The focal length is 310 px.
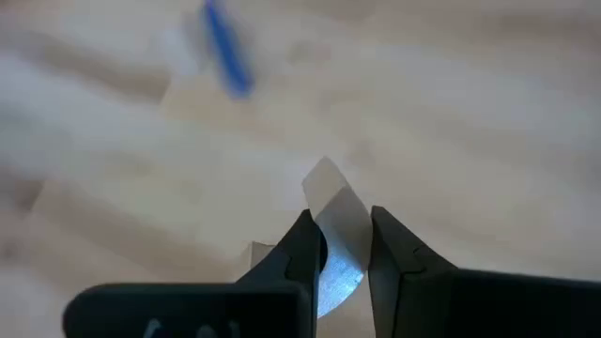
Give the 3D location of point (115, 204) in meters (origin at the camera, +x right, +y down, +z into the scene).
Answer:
(-0.163, 0.029, 0.263)

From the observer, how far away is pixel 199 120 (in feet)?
0.86

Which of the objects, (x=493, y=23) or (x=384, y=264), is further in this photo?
(x=493, y=23)

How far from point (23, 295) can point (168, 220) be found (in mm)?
146

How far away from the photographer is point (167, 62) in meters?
0.28

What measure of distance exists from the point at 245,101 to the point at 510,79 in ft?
0.67

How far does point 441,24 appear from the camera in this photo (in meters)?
0.24

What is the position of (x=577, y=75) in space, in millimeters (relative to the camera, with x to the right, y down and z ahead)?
(191, -67, 215)

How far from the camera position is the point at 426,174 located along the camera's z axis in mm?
221

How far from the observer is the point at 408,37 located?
0.799ft

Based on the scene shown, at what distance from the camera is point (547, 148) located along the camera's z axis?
0.21m

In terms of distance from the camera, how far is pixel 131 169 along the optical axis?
10.50 inches

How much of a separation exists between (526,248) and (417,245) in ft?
0.57

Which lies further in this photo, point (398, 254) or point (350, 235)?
point (350, 235)

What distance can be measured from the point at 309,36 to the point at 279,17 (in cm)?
3.5

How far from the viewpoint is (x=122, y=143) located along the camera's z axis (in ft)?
0.90

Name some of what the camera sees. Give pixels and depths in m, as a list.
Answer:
- wood block [335,221]: 0.094 m

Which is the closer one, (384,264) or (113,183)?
(384,264)
